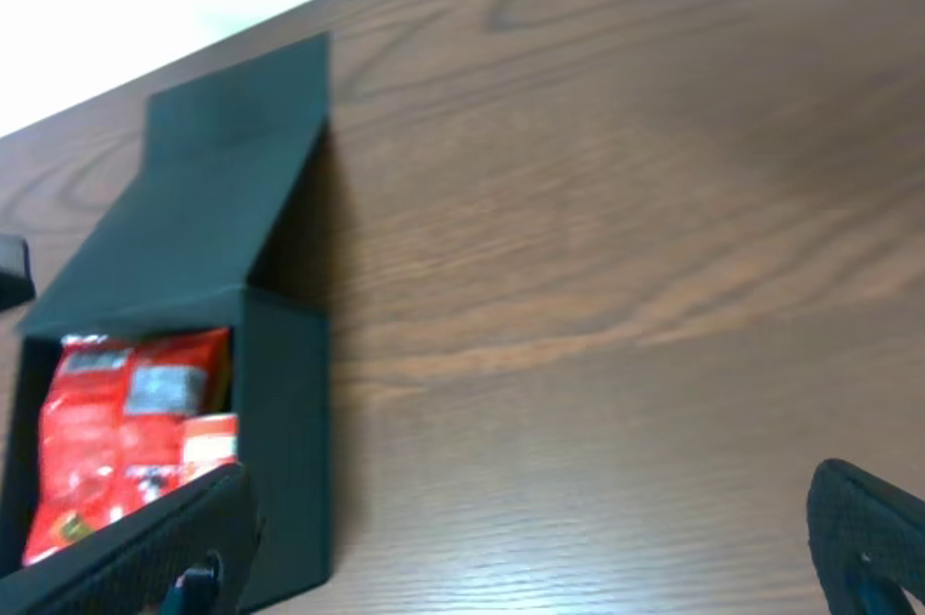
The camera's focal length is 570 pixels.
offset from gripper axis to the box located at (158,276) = 24.4 centimeters to the left, then 7.1 centimeters down
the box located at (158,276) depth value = 37.3 centimeters
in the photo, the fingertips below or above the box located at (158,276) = below
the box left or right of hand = left
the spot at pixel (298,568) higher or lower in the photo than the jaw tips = lower
